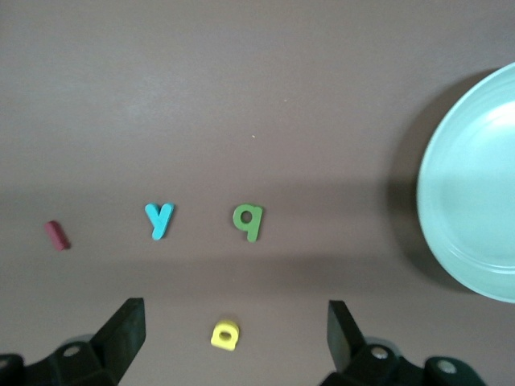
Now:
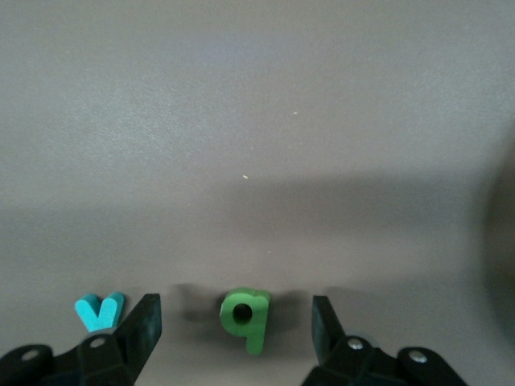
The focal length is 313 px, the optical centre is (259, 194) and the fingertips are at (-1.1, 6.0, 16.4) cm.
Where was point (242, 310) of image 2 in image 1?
[246, 214]
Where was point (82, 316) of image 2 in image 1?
[149, 214]
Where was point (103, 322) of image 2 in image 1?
[162, 218]
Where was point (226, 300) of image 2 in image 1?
[237, 209]
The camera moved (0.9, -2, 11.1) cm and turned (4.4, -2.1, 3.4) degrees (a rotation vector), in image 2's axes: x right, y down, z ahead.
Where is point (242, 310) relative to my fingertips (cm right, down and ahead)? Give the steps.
In image 1: (246, 214)
Lens distortion: small
Without the rotation = (246, 214) rotated by (-4.4, 2.1, -3.4) degrees = (259, 239)
Disparity in y = 239 − 310 = -71 px
Pixels from centre = 239 − 194 = 45 px
Depth = (focal length × move down − pixels from centre × move ahead) / disparity = (313 × (-2) − 45 × 11.1) / (-71) = (-626 − 499.5) / (-71) = -1125.5 / (-71) = 15.9 cm
Right of the camera = (x − centre x) × depth / focal length = (242 − 259) × 15.9 / 313 = -0.9 cm
Down from the camera = (y − centre y) × depth / focal length = (310 − 194) × 15.9 / 313 = 5.9 cm
Offset = (right, down, depth) − fingertips = (-0.9, 5.9, 15.9) − (-1.1, 6.0, 16.4) = (0.2, -0.1, -0.5) cm
Between the fingers? yes
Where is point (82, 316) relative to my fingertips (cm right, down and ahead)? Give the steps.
In image 1: (149, 214)
Lens distortion: small
Without the rotation = (149, 214) rotated by (-4.4, 2.1, -3.4) degrees = (163, 244)
Disparity in x = 163 − 82 = 81 px
Pixels from centre = 163 − 259 = -96 px
Depth = (focal length × move right − pixels from centre × move ahead) / disparity = (313 × 0.9 − (-96) × 11.1) / 81 = (281.7 − (-1065.6)) / 81 = 1347.3 / 81 = 16.6 cm
Right of the camera ≈ -9.5 cm
Down from the camera ≈ 6.6 cm
Offset = (right, down, depth) − fingertips = (-9.5, 6.6, 16.6) − (-1.1, 6.0, 16.4) = (-8.4, 0.6, 0.2) cm
Between the fingers? no
